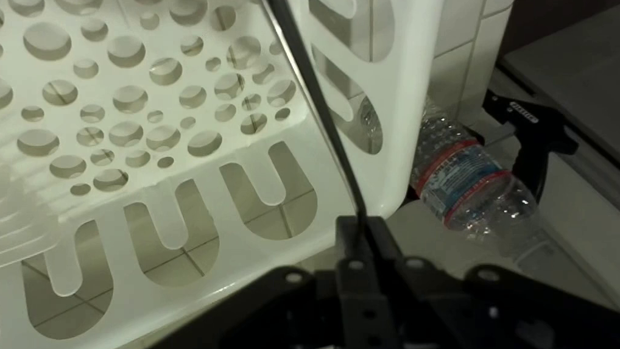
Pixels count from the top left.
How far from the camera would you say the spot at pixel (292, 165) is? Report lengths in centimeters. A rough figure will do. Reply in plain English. The spot at pixel (292, 165) has a depth from the camera of 43 centimeters.
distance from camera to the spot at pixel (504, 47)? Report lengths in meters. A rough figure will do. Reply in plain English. The spot at pixel (504, 47) lies at roughly 2.23 meters from the camera.
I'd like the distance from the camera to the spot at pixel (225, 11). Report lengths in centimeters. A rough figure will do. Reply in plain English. The distance between the lens and the spot at pixel (225, 11) is 28 centimeters.
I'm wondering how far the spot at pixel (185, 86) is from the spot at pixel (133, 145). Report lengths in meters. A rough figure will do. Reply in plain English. Taking depth into account, the spot at pixel (133, 145) and the spot at pixel (185, 86) are 0.06 meters apart.
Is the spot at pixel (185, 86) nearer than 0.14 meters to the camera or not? no
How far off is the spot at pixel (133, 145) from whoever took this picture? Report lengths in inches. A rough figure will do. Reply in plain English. The range from the camera to the spot at pixel (133, 145) is 12 inches.
